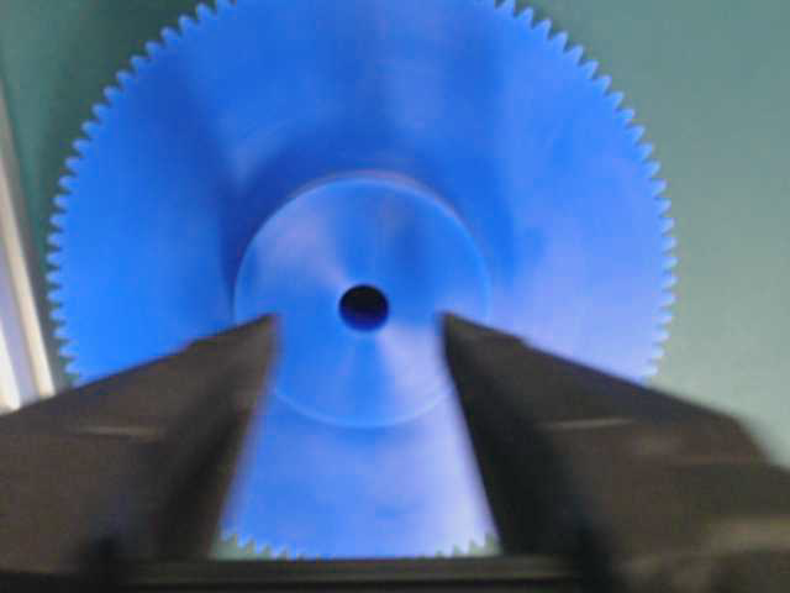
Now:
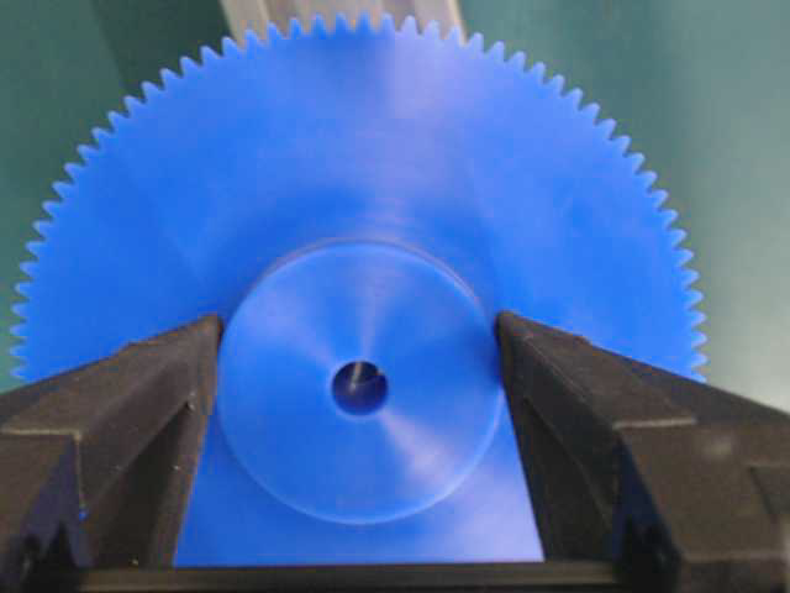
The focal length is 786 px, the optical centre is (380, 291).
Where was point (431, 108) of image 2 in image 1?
out of view
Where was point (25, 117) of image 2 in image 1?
out of view
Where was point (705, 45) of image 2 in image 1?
out of view
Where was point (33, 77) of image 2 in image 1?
out of view
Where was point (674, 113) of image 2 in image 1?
out of view
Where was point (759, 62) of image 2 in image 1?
out of view
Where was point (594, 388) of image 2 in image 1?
on the gripper
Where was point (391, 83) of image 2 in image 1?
out of view
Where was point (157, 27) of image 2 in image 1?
out of view
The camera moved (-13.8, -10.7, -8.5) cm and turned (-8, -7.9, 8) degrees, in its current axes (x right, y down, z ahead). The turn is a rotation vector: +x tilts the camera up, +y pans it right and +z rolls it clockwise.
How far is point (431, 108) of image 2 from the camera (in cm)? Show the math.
Match in image 1: out of view, so can't triangulate
Depth ≈ 16.9 cm
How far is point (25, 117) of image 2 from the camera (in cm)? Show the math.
Match in image 1: out of view, so can't triangulate
Depth ≈ 24.5 cm
